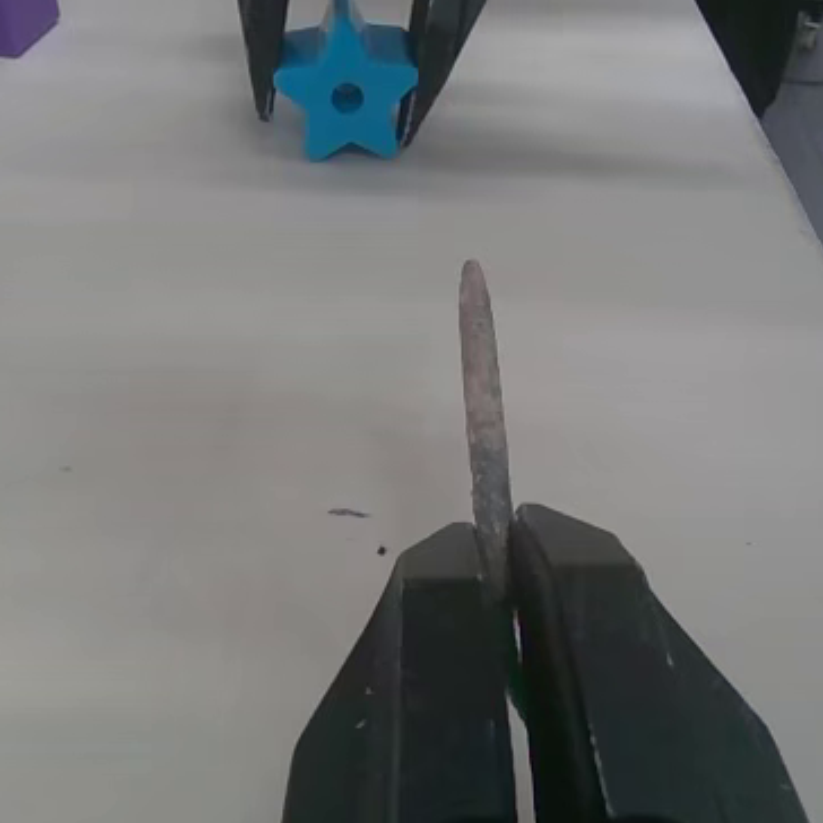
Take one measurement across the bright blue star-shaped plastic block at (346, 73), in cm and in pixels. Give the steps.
True size ≈ 3.2 cm
Edges: (323, 157), (361, 20)
Size in the image = √((361 − 323)² + (157 − 20)²) = 142 px
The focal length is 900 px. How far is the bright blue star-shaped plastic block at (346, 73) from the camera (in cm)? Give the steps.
Depth = focal length × true size ÷ size in the image = 900 × 3.2 ÷ 142 = 20.3 cm
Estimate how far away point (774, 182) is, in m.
0.23
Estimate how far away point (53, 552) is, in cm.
13.4
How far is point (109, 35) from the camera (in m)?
0.27
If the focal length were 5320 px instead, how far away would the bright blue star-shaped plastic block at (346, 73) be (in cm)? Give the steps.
Depth = focal length × true size ÷ size in the image = 5320 × 3.2 ÷ 142 = 119.9 cm
